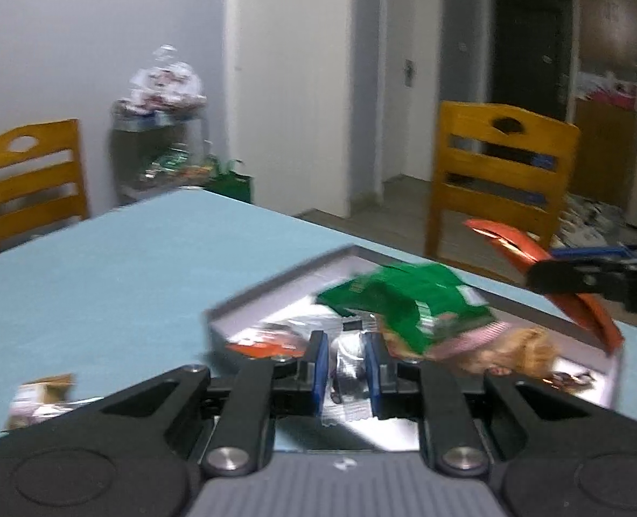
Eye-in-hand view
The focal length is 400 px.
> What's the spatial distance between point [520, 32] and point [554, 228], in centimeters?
329.4
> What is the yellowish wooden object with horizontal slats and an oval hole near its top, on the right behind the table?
It is a wooden chair.
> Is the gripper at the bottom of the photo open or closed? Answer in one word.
Closed
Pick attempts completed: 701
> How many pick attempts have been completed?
701 pick attempts
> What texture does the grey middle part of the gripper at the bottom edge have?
It has a ribbed texture of narrow parallel ridges.
